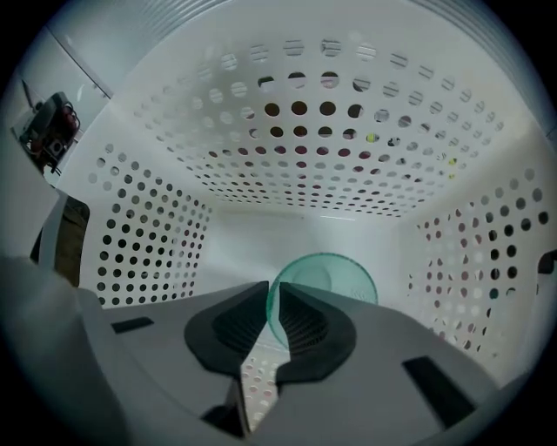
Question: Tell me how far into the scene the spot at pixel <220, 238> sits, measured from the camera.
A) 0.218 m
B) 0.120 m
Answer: A

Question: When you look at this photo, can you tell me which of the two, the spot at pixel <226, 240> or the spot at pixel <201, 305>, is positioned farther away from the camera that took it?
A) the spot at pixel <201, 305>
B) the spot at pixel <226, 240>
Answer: B

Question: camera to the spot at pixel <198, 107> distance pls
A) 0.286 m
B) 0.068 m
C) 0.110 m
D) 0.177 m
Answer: B

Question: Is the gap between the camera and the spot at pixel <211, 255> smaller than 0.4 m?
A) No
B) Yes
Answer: B

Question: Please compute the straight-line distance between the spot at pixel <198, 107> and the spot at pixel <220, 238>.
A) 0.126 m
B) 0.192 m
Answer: B

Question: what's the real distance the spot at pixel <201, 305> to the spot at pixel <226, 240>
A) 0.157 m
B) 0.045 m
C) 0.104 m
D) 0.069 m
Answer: A

